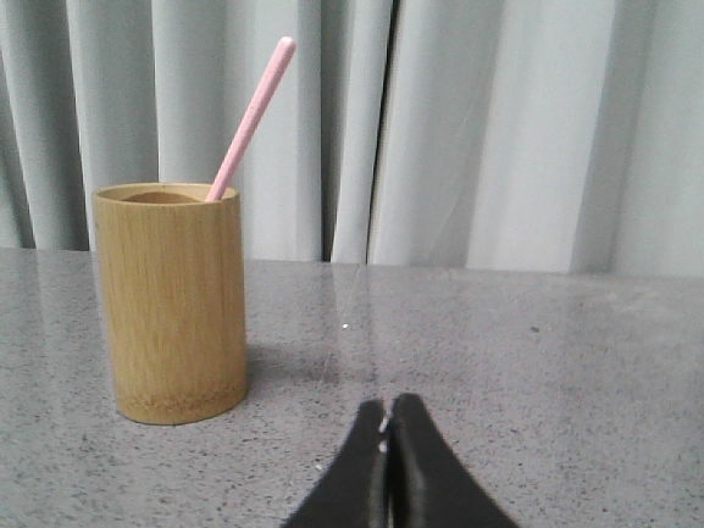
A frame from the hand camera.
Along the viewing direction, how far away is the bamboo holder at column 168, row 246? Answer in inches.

Approximately 12.4 inches

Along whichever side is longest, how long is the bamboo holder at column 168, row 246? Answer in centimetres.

Approximately 14.8 centimetres

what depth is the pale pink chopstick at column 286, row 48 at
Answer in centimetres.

Approximately 29.2 centimetres

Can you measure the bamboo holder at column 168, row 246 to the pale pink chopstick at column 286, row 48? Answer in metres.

Approximately 0.117 metres

